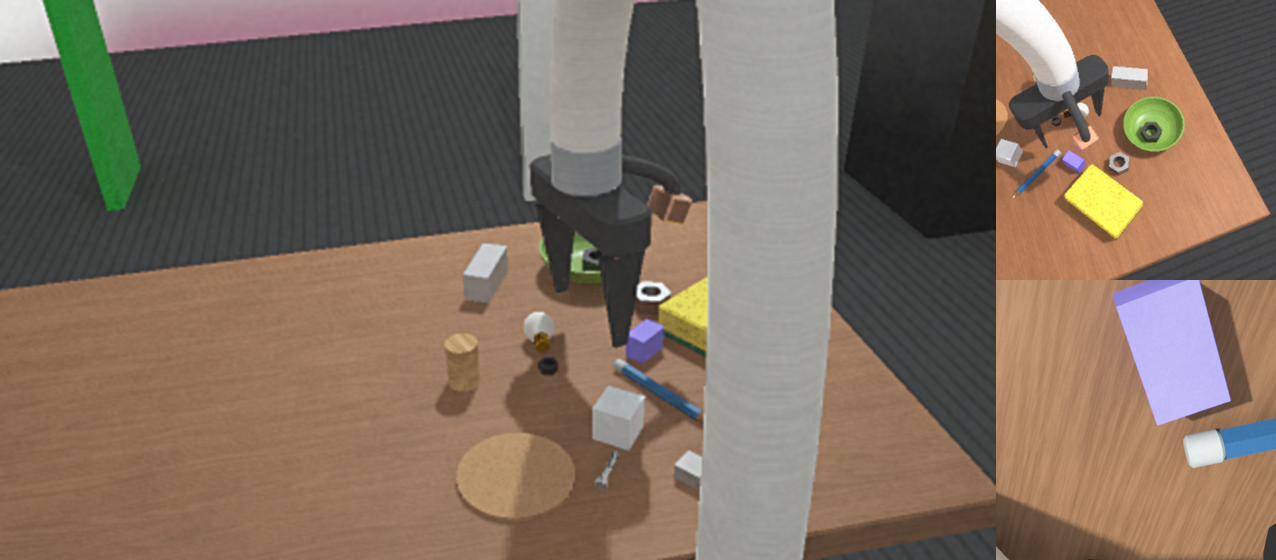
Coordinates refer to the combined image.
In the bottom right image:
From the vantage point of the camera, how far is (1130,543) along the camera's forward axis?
151 millimetres

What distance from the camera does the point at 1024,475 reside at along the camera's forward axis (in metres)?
0.136

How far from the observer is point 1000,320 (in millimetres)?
116

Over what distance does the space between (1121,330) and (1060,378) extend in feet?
0.074

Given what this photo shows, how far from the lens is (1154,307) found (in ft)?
0.312

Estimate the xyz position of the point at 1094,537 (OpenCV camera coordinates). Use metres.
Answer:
(-0.015, 0.041, 0.148)

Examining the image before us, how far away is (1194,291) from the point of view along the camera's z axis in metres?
0.095

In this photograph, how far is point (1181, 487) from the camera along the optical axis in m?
0.143

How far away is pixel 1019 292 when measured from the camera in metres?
0.113

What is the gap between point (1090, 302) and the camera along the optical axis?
116 mm

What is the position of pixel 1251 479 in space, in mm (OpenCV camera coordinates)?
(38, 20, 144)

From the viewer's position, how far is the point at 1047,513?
0.143 m

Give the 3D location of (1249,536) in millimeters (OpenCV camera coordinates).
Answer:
(40, 41, 154)
